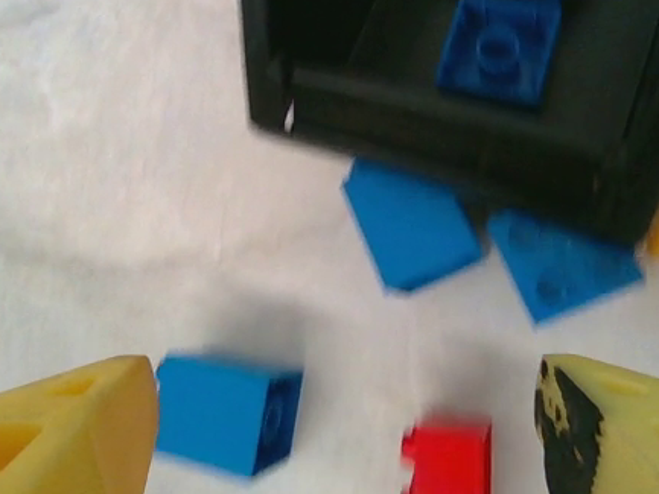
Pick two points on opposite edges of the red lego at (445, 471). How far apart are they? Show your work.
True size ≈ 2.1 cm
Opposite edges: (414, 471), (490, 471)
Size in pixels = 490 - 414 = 76 px
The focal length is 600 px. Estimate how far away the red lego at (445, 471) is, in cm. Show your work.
Depth = focal length × true size / size in pixels = 600 × 2.1 / 76 = 16.6 cm
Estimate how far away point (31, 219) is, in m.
0.271
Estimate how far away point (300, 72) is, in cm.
18.0
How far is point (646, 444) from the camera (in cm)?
6.3
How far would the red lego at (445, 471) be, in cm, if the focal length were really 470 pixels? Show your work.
Depth = focal length × true size / size in pixels = 470 × 2.1 / 76 = 13.0 cm
